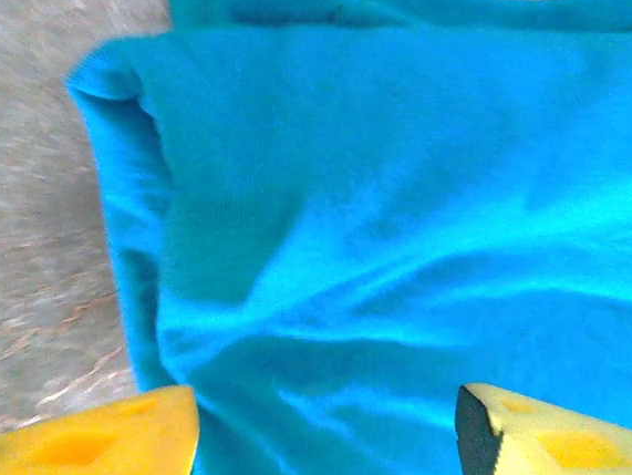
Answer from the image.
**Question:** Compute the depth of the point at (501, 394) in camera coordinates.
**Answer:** 83 millimeters.

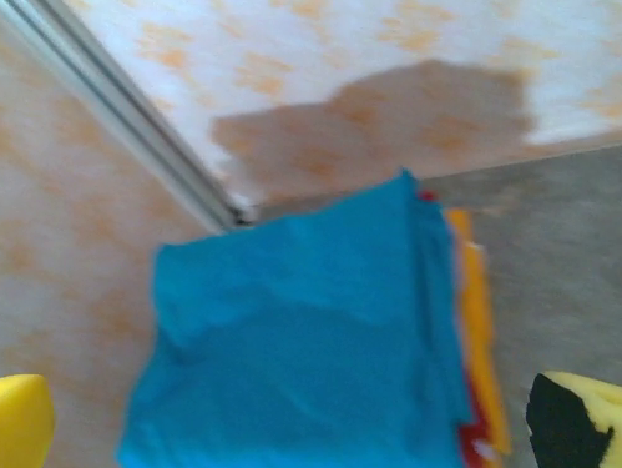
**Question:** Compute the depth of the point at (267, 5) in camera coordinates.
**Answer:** 395 millimeters.

